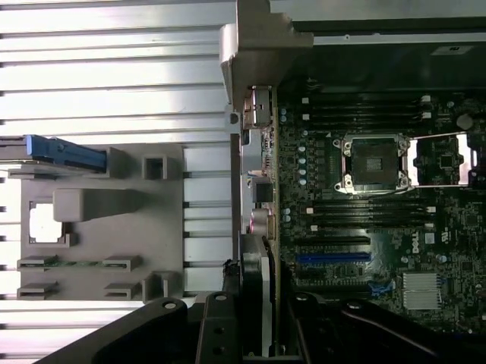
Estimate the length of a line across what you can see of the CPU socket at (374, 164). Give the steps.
Physical span ≈ 8.0 cm
Opposite edges: (342, 164), (406, 164)
Span in pixels = 406 - 342 = 64 px
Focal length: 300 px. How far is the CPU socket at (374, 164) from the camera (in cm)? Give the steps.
Distance = focal length × physical span / span in pixels = 300 × 8.0 / 64 = 37.5 cm
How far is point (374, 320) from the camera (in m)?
0.09
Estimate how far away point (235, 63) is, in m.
0.11
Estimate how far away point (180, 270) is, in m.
0.39
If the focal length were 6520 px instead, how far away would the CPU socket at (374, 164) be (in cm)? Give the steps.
Distance = focal length × physical span / span in pixels = 6520 × 8.0 / 64 = 815.0 cm
